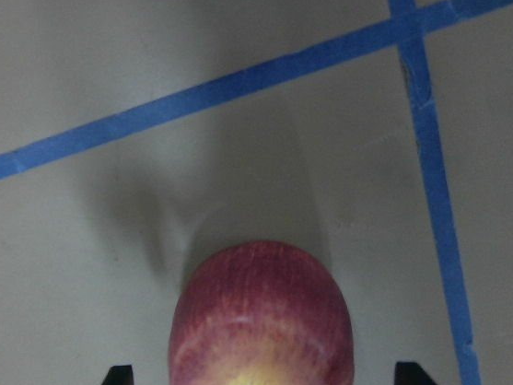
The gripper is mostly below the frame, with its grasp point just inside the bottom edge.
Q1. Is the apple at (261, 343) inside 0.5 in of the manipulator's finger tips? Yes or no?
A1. no

